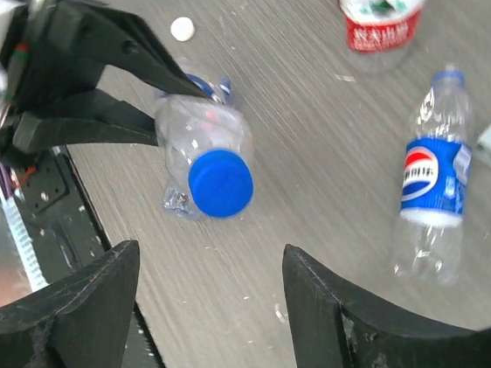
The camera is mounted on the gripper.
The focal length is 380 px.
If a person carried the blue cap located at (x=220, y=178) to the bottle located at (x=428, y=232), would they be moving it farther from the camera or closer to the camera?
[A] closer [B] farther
[B] farther
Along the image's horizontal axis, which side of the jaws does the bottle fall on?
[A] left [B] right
[B] right
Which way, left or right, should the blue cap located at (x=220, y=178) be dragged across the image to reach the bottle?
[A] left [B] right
[B] right
